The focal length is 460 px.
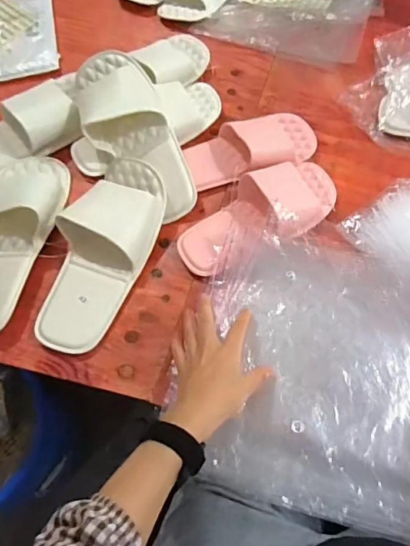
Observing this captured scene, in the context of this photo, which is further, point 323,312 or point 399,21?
point 399,21

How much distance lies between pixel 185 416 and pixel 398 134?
52.2cm

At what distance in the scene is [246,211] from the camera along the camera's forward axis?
2.096ft

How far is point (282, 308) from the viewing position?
56.6 cm

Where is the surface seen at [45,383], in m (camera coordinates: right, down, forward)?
(-0.283, 0.207, 0.883)

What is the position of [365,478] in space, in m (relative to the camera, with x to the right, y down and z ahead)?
(0.175, 0.224, 0.465)

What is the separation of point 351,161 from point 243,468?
0.456 meters

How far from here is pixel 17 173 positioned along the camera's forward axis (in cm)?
70.3

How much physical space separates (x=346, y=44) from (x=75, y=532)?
793 mm

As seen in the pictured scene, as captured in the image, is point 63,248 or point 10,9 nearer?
point 63,248

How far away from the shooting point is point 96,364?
1.893 ft

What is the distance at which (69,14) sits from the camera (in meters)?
0.891

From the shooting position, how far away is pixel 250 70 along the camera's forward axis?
2.547ft

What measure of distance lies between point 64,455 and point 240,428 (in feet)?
1.798

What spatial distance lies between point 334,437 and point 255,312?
176mm

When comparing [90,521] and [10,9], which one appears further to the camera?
[10,9]

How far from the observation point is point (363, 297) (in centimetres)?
55.3

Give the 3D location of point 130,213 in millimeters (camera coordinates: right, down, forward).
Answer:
(-89, -74, 612)

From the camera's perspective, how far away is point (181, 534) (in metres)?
0.469

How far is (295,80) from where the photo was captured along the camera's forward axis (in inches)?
29.88

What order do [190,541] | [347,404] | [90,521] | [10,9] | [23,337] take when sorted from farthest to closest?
[10,9], [23,337], [347,404], [190,541], [90,521]

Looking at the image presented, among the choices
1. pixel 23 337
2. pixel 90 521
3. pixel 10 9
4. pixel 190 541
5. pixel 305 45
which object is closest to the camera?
pixel 90 521

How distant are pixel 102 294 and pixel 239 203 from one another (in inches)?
8.71
